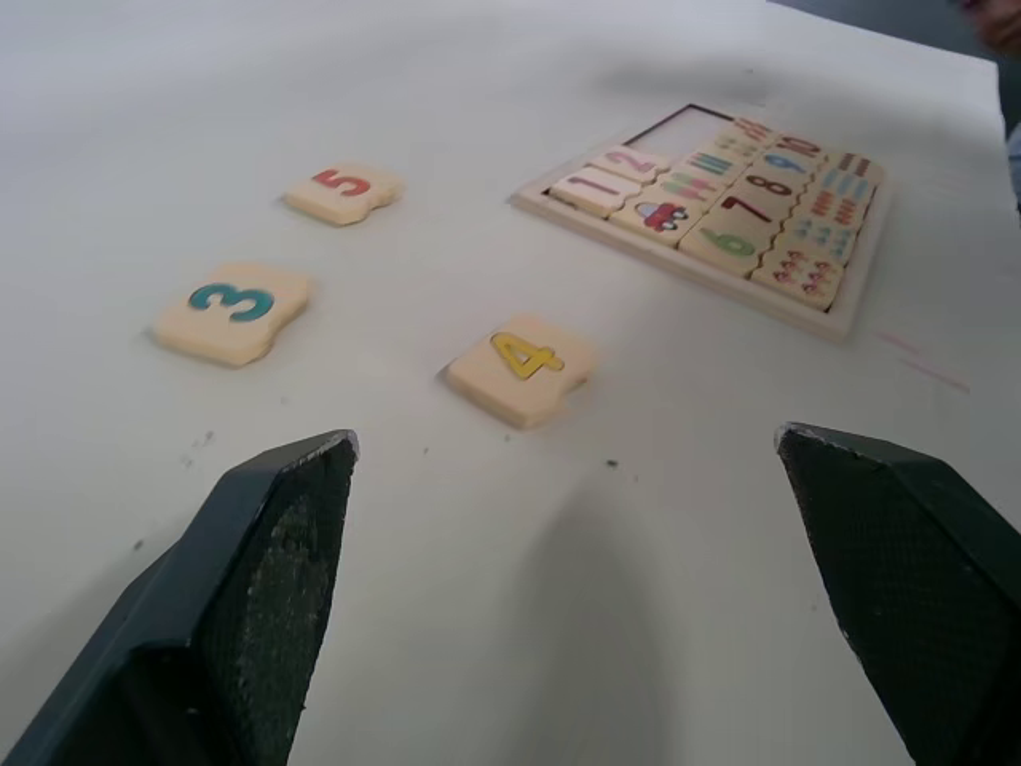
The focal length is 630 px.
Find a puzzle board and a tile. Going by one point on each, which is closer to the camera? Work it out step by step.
Puzzle board: pixel (768, 216), depth ≈ 25.9 cm
Tile: pixel (519, 374), depth ≈ 16.0 cm
Depths: 16.0 < 25.9
Answer: tile
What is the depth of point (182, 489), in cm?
11.9
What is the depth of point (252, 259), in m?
0.18
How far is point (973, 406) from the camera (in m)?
0.19
